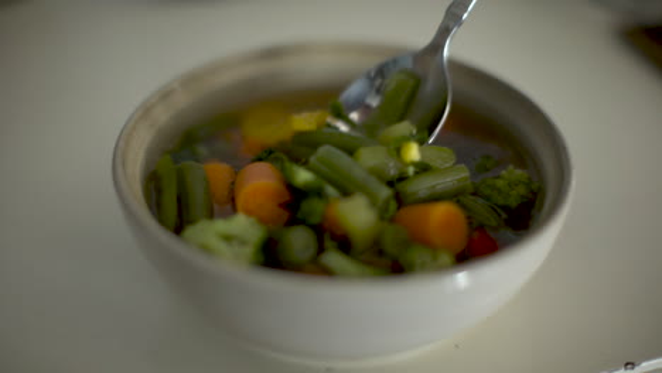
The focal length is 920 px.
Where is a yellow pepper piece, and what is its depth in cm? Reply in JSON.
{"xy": [266, 125], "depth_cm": 40.3}
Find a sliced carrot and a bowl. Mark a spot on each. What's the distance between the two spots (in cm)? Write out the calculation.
Sliced carrot: at (436, 225), depth ≈ 31.4 cm
Bowl: at (326, 297), depth ≈ 27.1 cm
Offset in the image plane ≈ 4.2 cm
Depth offset = 31.4 - 27.1 = 4.3 cm
Total distance = √(offset in the image plane² + depth offset²) = √(4.2² + 4.3²) = 6.0 cm
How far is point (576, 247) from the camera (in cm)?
36.9
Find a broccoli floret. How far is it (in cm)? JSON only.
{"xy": [229, 238], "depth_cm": 31.0}
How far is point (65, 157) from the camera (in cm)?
41.3
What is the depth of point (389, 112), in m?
0.411
